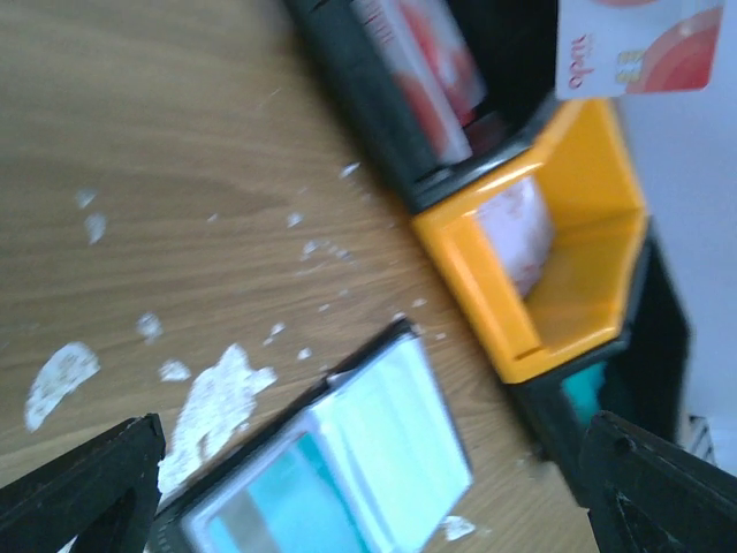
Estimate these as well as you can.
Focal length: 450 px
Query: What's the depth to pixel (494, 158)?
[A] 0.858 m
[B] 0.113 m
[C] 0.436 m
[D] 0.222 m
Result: [D]
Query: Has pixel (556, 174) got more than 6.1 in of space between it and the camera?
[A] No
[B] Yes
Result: [B]
